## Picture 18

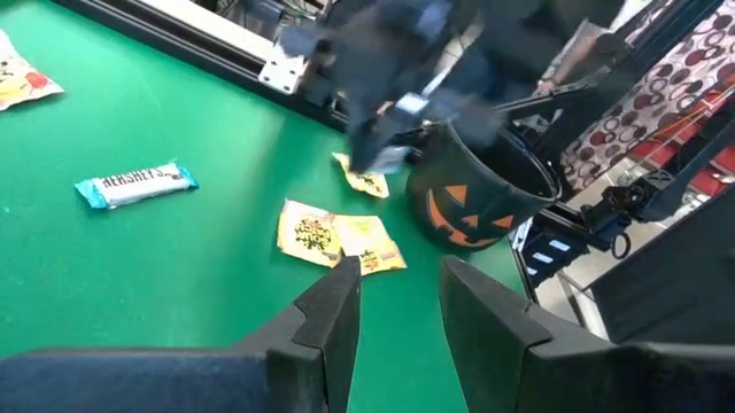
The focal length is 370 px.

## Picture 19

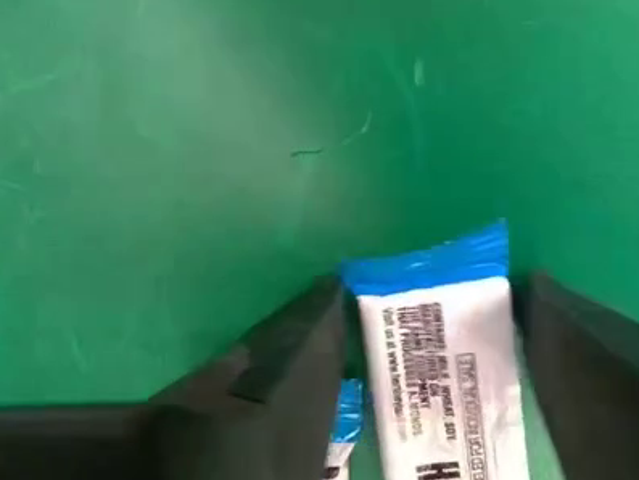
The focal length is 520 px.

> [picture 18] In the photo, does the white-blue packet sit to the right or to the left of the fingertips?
left
